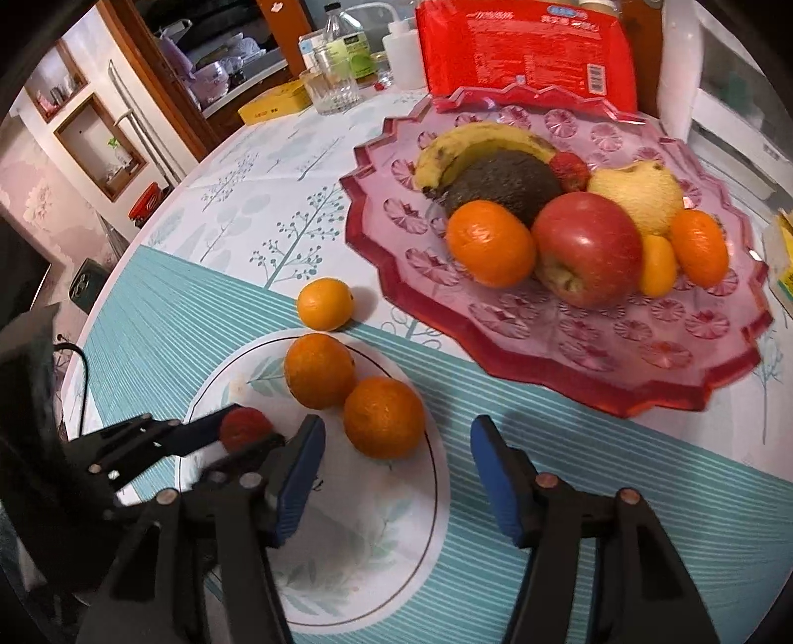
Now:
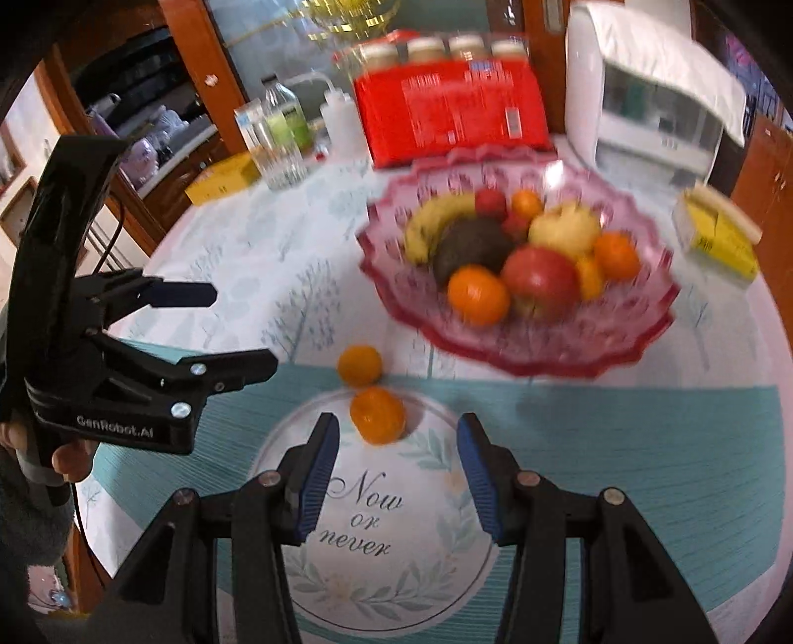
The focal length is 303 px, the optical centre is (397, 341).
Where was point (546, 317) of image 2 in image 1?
[586, 298]
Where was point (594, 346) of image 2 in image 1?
[643, 362]
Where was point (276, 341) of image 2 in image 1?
[262, 262]
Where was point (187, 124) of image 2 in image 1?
[265, 52]
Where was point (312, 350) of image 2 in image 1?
[291, 278]
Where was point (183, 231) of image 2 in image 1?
[227, 148]
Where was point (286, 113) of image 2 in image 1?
[348, 40]
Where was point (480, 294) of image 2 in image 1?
[490, 237]
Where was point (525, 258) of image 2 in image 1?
[573, 205]
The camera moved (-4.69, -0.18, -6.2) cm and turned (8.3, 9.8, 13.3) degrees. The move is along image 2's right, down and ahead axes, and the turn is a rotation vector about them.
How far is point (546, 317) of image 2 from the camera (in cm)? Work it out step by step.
Match in image 1: (586, 298)
Lens distortion: too large to triangulate
Estimated depth ≈ 20.9 cm
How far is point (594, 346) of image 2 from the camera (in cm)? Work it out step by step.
Match in image 1: (643, 362)
Lens distortion: too large to triangulate
Estimated depth ≈ 17.1 cm
